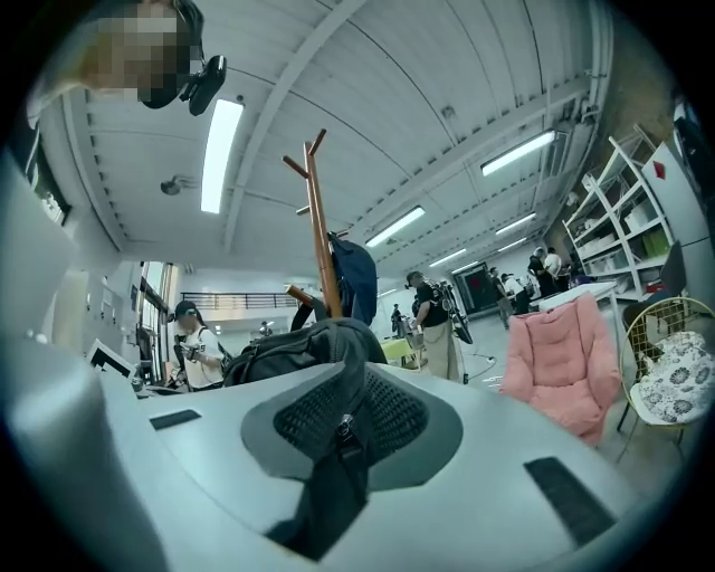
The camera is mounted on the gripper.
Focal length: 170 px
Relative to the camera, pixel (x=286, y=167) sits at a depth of 1.56m.
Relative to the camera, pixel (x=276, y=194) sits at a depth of 1.87m.
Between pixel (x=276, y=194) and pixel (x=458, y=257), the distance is 4.91m.
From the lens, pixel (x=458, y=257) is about 4.60m away.
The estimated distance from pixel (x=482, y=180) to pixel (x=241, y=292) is 5.29m.
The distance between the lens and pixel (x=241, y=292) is 3.46m.
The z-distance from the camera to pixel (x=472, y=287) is 4.50m.
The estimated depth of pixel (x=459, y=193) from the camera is 2.48m.
